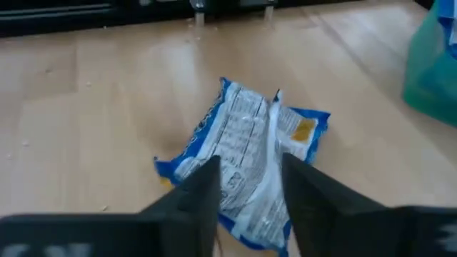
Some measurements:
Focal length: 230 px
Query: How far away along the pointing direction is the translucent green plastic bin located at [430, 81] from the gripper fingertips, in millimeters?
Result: 143
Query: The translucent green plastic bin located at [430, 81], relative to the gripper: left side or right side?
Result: right
